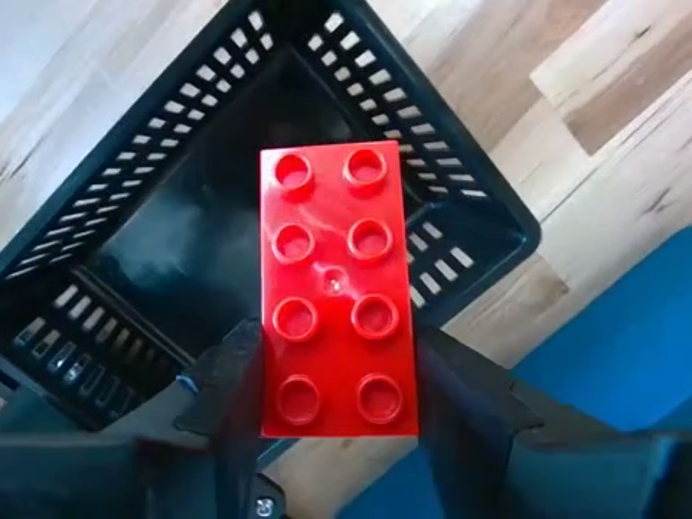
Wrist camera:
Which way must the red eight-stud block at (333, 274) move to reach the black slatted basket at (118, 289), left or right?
Left
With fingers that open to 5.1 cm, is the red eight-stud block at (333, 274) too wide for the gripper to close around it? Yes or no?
No
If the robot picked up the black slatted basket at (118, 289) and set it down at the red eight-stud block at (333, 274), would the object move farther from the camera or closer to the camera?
Closer
